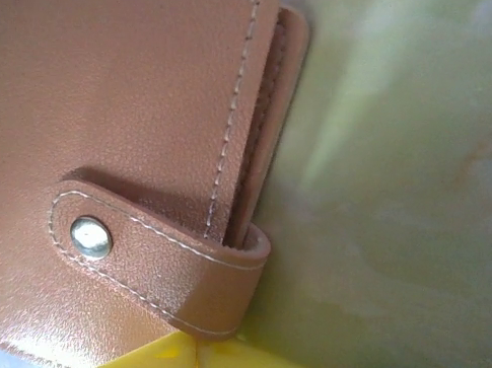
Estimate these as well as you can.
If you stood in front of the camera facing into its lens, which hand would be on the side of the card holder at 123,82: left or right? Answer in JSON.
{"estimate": "right"}
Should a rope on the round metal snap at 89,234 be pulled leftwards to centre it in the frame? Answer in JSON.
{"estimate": "no"}
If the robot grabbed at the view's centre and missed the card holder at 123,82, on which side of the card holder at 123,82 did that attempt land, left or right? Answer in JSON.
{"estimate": "right"}
